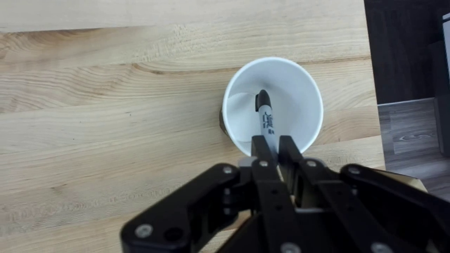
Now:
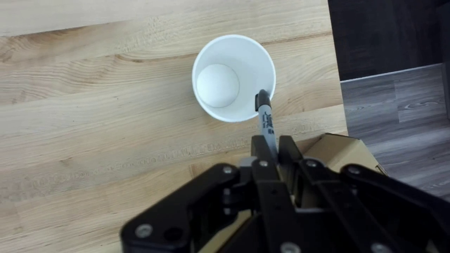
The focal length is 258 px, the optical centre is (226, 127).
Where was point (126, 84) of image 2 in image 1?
[141, 99]
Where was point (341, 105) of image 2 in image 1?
[378, 136]
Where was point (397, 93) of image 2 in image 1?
[392, 124]
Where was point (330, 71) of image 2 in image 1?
[368, 99]
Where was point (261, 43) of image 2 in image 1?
[298, 62]
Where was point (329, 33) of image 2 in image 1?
[367, 57]
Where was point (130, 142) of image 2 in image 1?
[141, 167]
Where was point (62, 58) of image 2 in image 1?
[67, 63]
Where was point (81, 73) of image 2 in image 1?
[89, 83]
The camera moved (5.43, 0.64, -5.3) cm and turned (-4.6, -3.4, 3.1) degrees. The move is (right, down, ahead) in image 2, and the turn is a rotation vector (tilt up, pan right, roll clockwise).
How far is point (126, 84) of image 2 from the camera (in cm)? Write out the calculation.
In image 1: (141, 99)
Lens distortion: small
Corrected for the turn = (141, 99) rotated by (4.6, 3.4, -3.1) degrees = (155, 83)
Shift in x = 155 - 126 = 29 px
Pixels from centre = 155 - 226 = -71 px
Depth = (focal length × move right - pixels from centre × move ahead) / shift = (258 × 5.43 - (-71) × (-5.3)) / 29 = (1400.94 - 376.3) / 29 = 1024.64 / 29 = 35.3 cm
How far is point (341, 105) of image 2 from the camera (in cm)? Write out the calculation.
In image 1: (378, 136)
Lens distortion: small
Corrected for the turn = (378, 136) rotated by (4.6, 3.4, -3.1) degrees = (399, 106)
Shift in x = 399 - 341 = 58 px
Pixels from centre = 399 - 226 = 173 px
Depth = (focal length × move right - pixels from centre × move ahead) / shift = (258 × 5.43 - 173 × (-5.3)) / 58 = (1400.94 - (-916.9)) / 58 = 2317.84 / 58 = 40.0 cm
